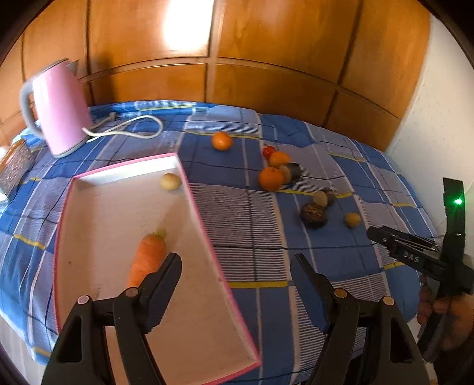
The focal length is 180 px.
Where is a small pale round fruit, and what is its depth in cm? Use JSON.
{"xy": [171, 181], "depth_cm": 24.1}
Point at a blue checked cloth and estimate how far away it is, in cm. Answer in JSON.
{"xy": [252, 224], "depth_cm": 23.8}
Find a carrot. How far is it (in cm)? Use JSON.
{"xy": [147, 259], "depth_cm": 15.5}
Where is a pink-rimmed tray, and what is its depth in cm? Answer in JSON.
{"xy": [204, 238], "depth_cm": 18.5}
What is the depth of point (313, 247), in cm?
22.6
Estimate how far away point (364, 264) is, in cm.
21.2
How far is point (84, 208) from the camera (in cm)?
20.2
